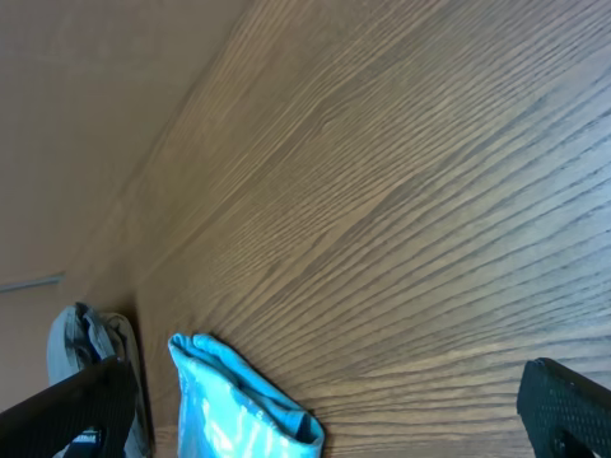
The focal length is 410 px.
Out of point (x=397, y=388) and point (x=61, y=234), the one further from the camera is point (x=61, y=234).
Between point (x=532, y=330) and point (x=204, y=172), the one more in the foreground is point (x=532, y=330).
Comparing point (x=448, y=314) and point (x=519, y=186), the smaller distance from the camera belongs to point (x=519, y=186).
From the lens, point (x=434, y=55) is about 10.8 inches away.
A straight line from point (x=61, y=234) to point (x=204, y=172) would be 17.2 inches long.
